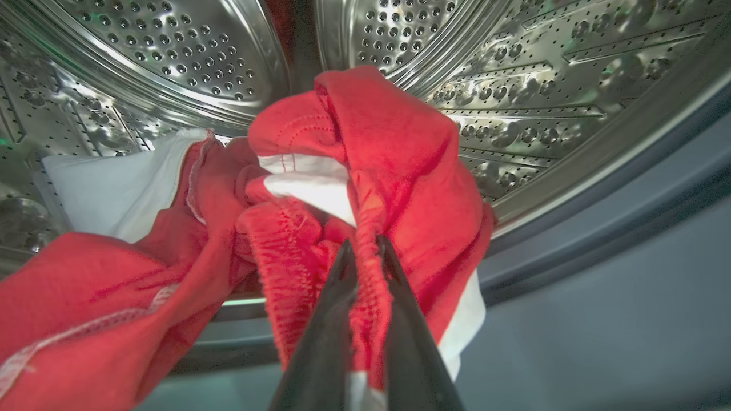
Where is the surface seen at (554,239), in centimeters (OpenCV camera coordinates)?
(8.3, 1.7, 12.1)

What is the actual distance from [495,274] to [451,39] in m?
0.281

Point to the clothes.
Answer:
[365,148]

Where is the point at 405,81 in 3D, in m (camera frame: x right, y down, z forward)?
(0.051, -0.146, 0.344)

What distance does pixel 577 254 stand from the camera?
4.43 inches

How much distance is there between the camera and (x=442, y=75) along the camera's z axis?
33.0 cm

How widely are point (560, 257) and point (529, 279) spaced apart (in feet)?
0.054

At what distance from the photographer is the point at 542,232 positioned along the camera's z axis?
0.126 meters

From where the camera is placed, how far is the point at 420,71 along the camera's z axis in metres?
0.336

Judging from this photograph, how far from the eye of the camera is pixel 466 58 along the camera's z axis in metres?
0.309

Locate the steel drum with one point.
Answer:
(171, 57)

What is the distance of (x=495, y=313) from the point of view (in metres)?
0.130

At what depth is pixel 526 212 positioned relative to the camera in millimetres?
133

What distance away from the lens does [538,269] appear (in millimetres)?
123
